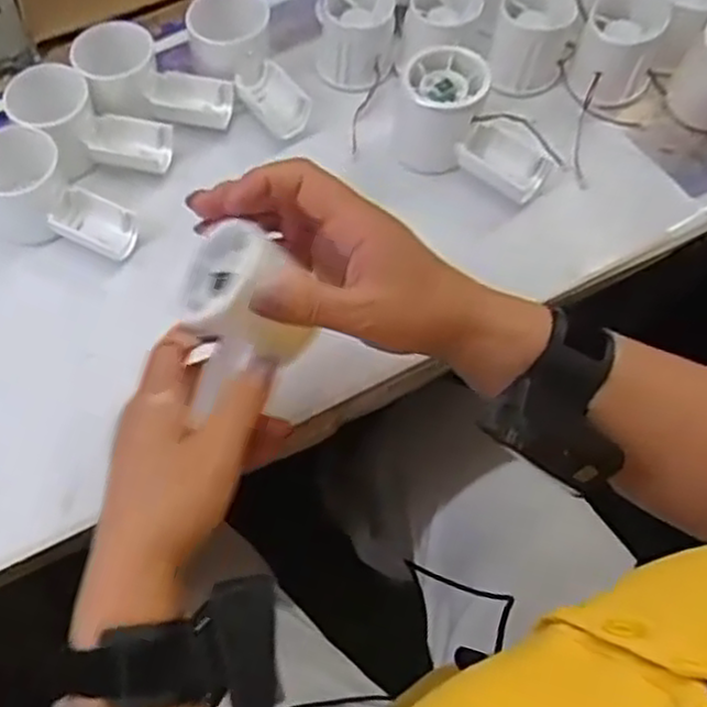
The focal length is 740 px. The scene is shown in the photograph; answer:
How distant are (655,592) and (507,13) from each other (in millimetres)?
427

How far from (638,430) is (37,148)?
0.42 meters

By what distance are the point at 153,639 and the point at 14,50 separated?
52.7cm

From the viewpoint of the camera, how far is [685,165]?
1.919ft

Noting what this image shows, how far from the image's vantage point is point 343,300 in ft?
1.18

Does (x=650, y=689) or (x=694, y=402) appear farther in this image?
(x=694, y=402)

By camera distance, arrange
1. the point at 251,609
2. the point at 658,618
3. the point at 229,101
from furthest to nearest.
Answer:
1. the point at 229,101
2. the point at 251,609
3. the point at 658,618

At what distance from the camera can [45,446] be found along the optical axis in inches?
17.34

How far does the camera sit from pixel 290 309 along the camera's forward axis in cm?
35.1

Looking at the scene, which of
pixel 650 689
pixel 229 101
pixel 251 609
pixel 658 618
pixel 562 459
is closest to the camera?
pixel 650 689

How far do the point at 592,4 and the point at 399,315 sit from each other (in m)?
0.36

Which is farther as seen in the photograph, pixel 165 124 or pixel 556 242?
pixel 556 242

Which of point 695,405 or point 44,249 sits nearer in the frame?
point 695,405

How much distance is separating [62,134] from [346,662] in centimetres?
45.5

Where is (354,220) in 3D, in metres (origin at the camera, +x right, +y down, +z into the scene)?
(-0.003, -0.059, 0.367)

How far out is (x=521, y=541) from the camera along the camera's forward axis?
60.6 cm

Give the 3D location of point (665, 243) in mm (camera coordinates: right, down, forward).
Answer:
(199, -66, 553)

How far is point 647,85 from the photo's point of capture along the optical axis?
24.31 inches

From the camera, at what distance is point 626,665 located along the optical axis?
264 mm

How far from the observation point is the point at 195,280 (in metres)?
0.38

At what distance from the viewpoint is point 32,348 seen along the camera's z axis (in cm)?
47.9

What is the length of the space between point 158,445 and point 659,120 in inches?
17.90

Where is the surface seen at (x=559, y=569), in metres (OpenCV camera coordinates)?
(0.158, 0.173, 0.602)
